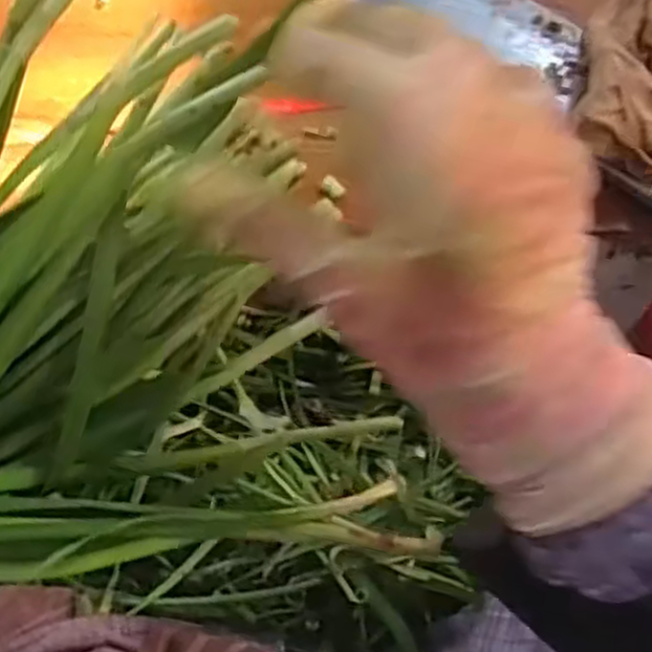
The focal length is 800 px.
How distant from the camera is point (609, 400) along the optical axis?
233 mm

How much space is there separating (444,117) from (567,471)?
105 mm

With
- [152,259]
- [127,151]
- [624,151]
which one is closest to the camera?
[127,151]

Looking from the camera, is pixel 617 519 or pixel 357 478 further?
pixel 357 478

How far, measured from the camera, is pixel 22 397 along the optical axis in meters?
0.281

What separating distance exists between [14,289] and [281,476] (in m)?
0.325

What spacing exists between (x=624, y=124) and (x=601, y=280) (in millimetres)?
140

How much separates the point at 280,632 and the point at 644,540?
14.68 inches

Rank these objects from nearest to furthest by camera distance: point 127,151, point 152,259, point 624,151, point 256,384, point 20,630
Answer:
point 127,151
point 152,259
point 20,630
point 624,151
point 256,384

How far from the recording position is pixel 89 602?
519 millimetres

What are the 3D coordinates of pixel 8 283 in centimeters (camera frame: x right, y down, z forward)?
(-10.0, -1.3, 25.2)

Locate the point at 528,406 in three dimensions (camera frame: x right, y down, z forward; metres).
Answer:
(0.059, 0.024, 0.230)

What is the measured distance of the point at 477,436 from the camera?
9.33 inches

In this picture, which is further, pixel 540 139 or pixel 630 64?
pixel 630 64

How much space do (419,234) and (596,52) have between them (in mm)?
414

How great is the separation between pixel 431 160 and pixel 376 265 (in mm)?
31

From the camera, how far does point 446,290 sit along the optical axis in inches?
8.52

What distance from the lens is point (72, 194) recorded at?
253mm

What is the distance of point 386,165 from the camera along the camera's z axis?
0.214 metres

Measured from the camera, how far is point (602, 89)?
0.532 meters

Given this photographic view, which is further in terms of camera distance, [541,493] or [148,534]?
[148,534]

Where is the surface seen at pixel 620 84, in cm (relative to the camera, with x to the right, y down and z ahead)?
(19.1, -15.5, 53.3)

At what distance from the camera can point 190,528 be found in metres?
0.280
